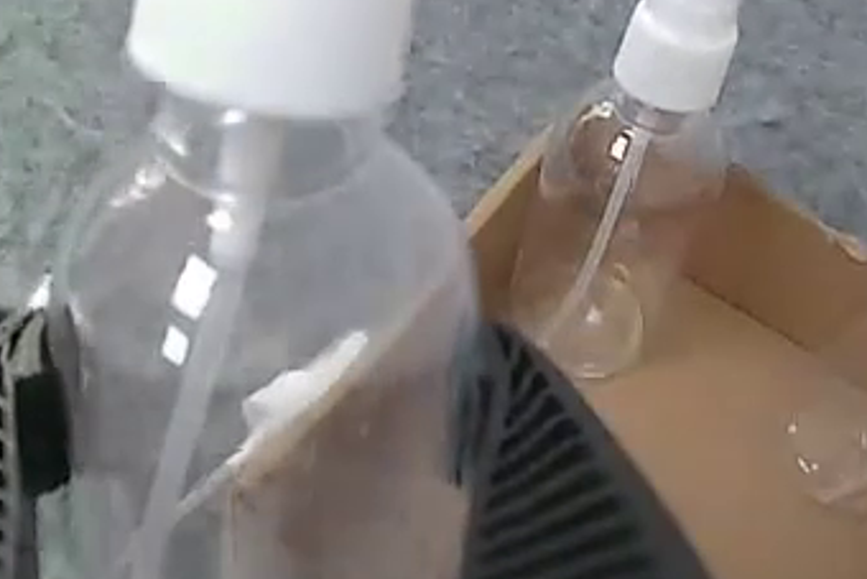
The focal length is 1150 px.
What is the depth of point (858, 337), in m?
0.36
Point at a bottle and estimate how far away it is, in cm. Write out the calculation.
Position in the image: (631, 174)
Edges: (583, 105), (722, 174)
Size in pixels = sqrt((722 - 583)**2 + (174 - 105)**2) = 155 px
Physical size ~ 4.1 cm
Depth = focal length * physical size / size in pixels = 1150 * 4.1 / 155 = 30.4 cm
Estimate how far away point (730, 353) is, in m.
0.38
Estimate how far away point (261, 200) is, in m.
0.11
